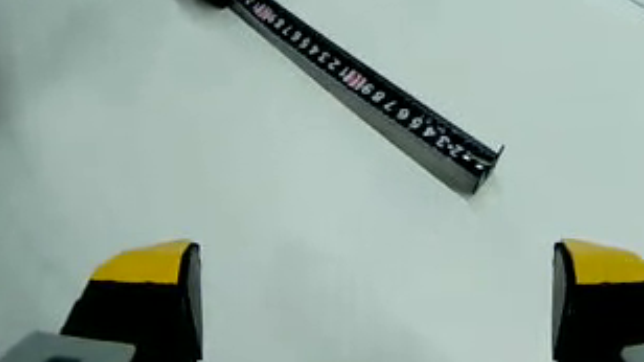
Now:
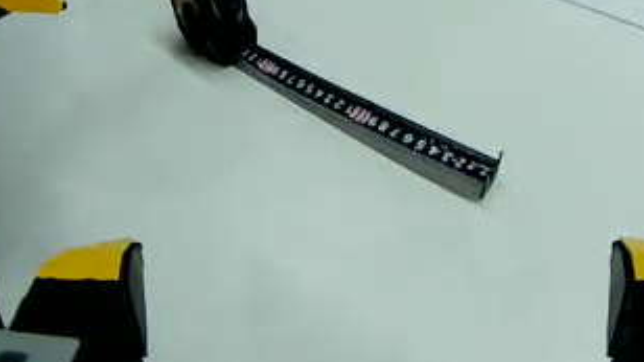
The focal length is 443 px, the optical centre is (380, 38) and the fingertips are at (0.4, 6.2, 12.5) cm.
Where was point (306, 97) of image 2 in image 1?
[300, 52]
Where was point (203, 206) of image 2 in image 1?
[176, 164]
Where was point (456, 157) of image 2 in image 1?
[453, 144]
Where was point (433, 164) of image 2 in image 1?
[427, 147]
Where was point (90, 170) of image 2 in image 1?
[67, 111]
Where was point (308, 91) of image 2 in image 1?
[303, 45]
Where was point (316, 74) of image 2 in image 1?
[313, 27]
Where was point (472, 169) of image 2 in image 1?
[468, 160]
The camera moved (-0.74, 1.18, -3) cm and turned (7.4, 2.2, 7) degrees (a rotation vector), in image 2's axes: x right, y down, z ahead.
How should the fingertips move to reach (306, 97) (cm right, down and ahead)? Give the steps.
Match in image 1: (300, 52)
Lens distortion: small
With the camera's turn undone = (300, 52) rotated by (-7.4, -2.2, -7) degrees = (287, 121)
Disparity in y = 121 − 97 = 24 px
Pixels from centre = 121 − 38 = 83 px
Depth = (focal length × move down − pixels from centre × move ahead) ÷ disparity = (443 × 1.18 − 83 × (-3)) ÷ 24 = (522.74 − (-249)) ÷ 24 = 771.74 ÷ 24 = 32.2 cm
Right of the camera = (x − centre x) × depth ÷ focal length = (306 − 380) × 32.2 ÷ 443 = -5.4 cm
Down from the camera = (y − centre y) × depth ÷ focal length = (97 − 38) × 32.2 ÷ 443 = 4.3 cm
From the fingertips = (right, down, depth) − fingertips = (-5.4, 4.3, 32.2) − (0.4, 6.2, 12.5) = (-5.8, -1.9, 19.7) cm
Between the fingers? no
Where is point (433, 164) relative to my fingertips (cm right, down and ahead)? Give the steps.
Match in image 1: (427, 147)
Lens distortion: small
With the camera's turn undone = (427, 147) rotated by (-7.4, -2.2, -7) degrees = (428, 203)
Disparity in y = 203 − 164 = 39 px
Pixels from centre = 203 − 38 = 165 px
Depth = (focal length × move down − pixels from centre × move ahead) ÷ disparity = (443 × 1.18 − 165 × (-3)) ÷ 39 = (522.74 − (-495)) ÷ 39 = 1017.74 ÷ 39 = 26.1 cm
Right of the camera ≈ 3.2 cm
Down from the camera ≈ 7.7 cm
From the fingertips = (right, down, depth) − fingertips = (3.2, 7.7, 26.1) − (0.4, 6.2, 12.5) = (2.8, 1.5, 13.6) cm
Between the fingers? no
